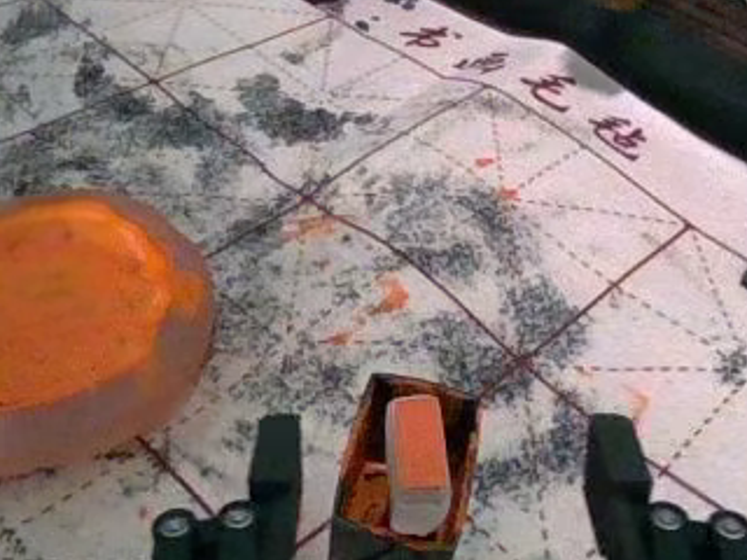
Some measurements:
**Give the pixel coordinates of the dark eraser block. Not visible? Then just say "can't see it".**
can't see it

